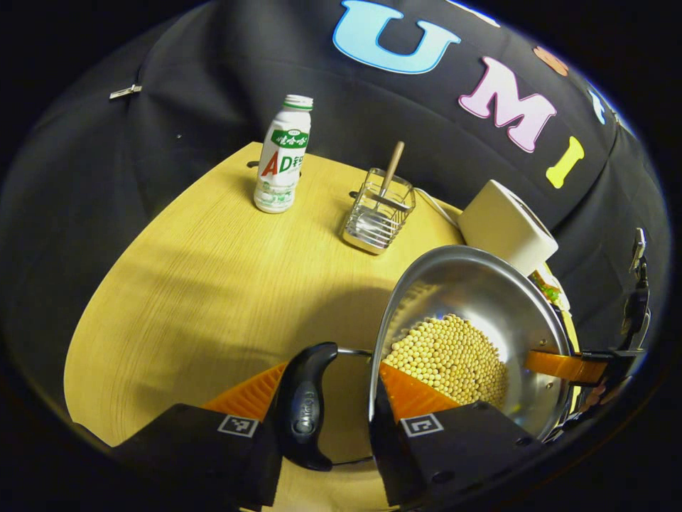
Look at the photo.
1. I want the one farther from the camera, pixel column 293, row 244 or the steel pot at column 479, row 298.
pixel column 293, row 244
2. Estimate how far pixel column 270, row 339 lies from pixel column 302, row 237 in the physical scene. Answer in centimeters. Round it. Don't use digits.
seventeen centimetres
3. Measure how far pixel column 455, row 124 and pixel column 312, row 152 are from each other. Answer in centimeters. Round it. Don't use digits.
forty-three centimetres
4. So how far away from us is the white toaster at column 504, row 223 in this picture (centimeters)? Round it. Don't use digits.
thirty-seven centimetres
